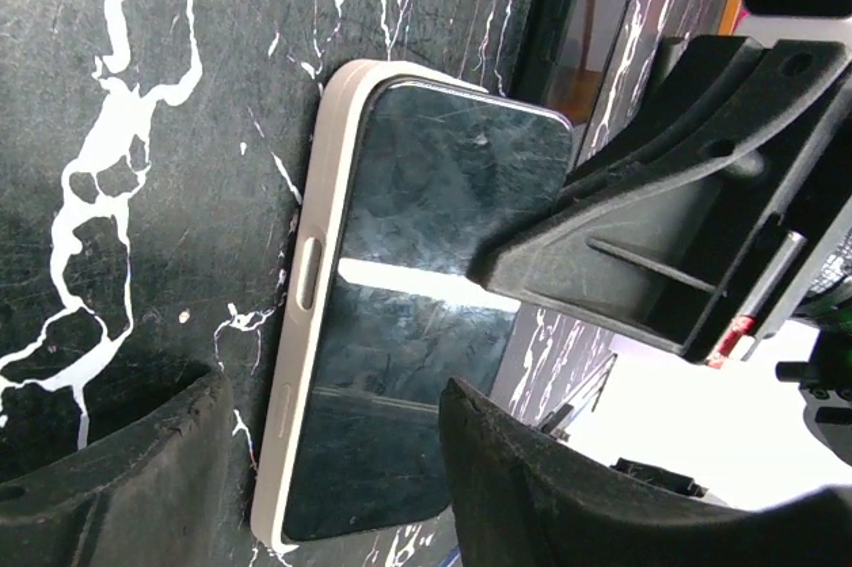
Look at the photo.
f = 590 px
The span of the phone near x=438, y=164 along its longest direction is 141 mm.
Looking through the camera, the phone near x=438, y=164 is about 153 mm away.
